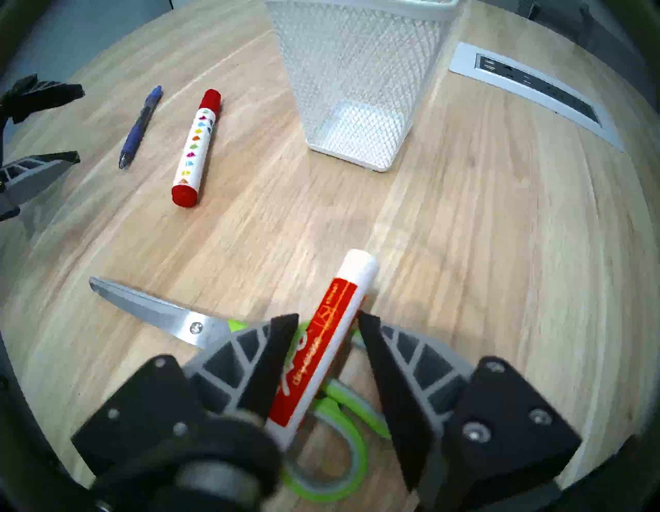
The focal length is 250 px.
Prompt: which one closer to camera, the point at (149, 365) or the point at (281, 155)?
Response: The point at (149, 365)

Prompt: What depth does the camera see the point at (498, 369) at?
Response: About 6.7 centimeters

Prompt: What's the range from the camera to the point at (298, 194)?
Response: About 17.6 centimeters

